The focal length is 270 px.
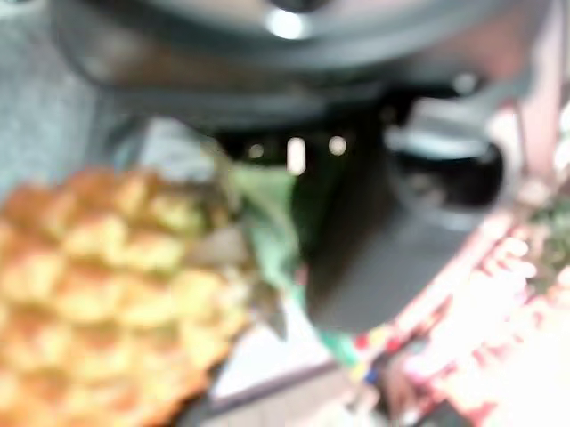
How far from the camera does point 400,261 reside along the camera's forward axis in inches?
2.64

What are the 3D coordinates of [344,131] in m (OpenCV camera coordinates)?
(0.012, -0.024, 0.070)

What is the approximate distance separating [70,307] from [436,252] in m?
0.128

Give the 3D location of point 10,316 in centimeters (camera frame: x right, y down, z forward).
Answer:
(-10.3, 3.3, 9.4)

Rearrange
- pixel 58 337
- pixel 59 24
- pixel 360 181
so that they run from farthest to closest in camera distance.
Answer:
pixel 58 337, pixel 360 181, pixel 59 24

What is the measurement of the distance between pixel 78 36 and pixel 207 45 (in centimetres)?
2.0

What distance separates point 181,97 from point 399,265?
0.064 m

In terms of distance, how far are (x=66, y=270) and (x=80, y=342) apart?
0.094 feet

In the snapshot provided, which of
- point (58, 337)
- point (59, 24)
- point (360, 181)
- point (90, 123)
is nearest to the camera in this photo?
point (59, 24)

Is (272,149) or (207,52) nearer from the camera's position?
(207,52)

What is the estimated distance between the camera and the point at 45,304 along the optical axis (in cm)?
10.0

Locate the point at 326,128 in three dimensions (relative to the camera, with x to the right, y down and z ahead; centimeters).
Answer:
(0.7, -2.5, 7.0)

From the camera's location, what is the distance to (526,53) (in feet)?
0.140

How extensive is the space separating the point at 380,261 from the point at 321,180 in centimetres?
4.3

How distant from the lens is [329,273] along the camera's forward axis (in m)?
0.084

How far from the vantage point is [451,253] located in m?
0.062

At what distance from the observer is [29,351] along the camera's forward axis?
96mm

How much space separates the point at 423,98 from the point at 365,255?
0.037 m

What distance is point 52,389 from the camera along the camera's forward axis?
0.335 ft

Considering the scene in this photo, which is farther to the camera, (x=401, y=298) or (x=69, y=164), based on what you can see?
(x=69, y=164)

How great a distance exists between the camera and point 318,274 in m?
0.089

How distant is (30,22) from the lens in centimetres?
17.6
